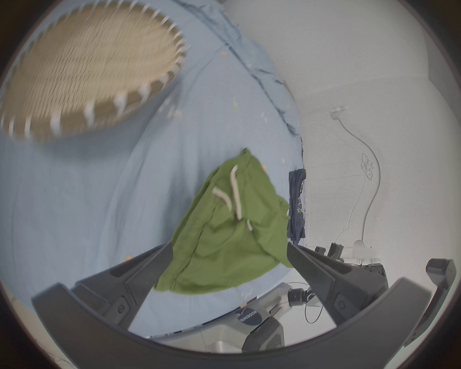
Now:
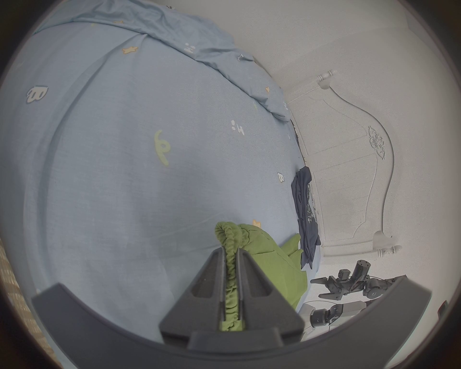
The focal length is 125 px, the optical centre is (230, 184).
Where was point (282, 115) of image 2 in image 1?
[293, 127]
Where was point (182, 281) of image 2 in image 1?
[231, 154]
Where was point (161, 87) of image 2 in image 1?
[237, 81]
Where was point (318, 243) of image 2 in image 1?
[303, 235]
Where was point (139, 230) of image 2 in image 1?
[224, 121]
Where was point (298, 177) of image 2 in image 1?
[295, 173]
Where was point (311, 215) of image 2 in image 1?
[301, 209]
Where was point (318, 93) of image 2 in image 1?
[328, 122]
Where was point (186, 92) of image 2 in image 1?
[245, 89]
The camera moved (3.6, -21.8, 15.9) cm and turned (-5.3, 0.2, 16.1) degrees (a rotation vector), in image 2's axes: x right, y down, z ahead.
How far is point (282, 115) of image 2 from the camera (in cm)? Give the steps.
In image 1: (293, 127)
Lens distortion: too large to triangulate
Depth by eye ≈ 58.6 cm
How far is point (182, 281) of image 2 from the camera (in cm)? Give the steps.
In image 1: (231, 154)
Lens distortion: too large to triangulate
Depth by eye ≈ 12.5 cm
